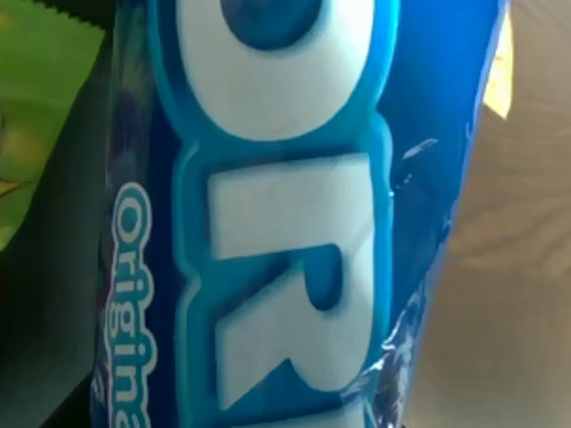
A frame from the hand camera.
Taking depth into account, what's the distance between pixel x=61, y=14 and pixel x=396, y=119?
about 0.108 metres
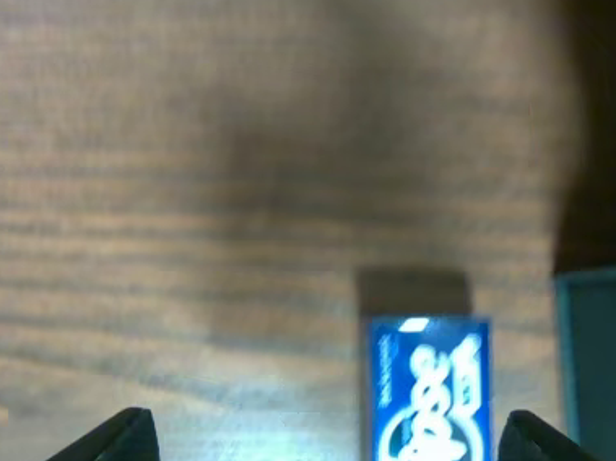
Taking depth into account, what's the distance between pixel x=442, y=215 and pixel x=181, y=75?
about 0.106 metres
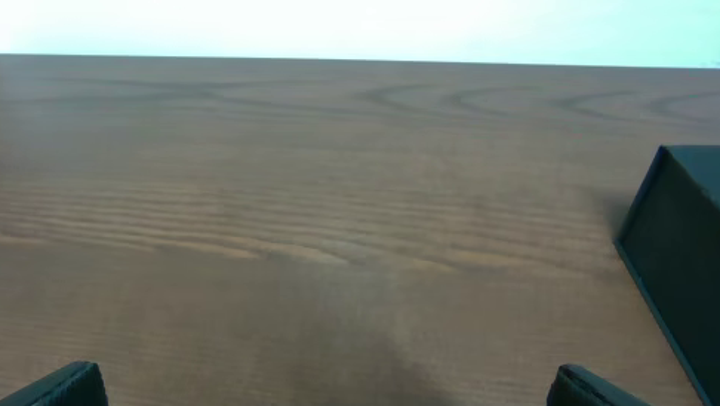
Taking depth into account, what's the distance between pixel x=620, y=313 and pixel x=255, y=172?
about 0.287 metres
